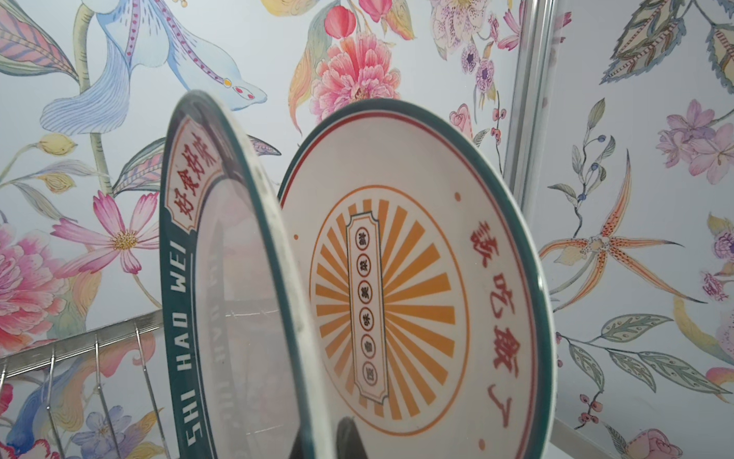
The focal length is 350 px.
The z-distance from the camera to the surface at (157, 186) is 31.2 cm.
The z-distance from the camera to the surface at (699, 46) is 46.1 cm.
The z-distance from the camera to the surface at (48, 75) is 24.7 cm.
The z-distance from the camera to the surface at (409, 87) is 47.6 cm.
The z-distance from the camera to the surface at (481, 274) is 13.5 cm.
